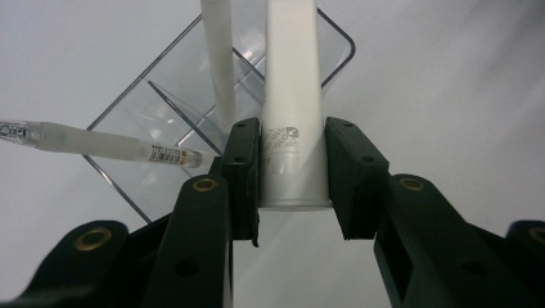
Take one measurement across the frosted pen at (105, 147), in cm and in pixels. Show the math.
True size ~ 1.1 cm
Opposite edges: (104, 156), (107, 133)
Apparent size = sqrt((107 - 104)**2 + (156 - 133)**2) = 23 px
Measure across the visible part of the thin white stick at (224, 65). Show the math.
True size ~ 1.2 cm
Opposite edges: (210, 66), (233, 65)
Apparent size = sqrt((233 - 210)**2 + (66 - 65)**2) = 23 px
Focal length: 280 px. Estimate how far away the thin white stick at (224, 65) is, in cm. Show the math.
Distance from the camera = focal length * true size / apparent size = 280 * 1.2 / 23 = 14.6 cm
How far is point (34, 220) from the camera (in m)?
0.23
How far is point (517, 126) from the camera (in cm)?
22.0
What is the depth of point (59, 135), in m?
0.11
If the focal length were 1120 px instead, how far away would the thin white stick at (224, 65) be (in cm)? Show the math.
Distance from the camera = focal length * true size / apparent size = 1120 * 1.2 / 23 = 58.4 cm
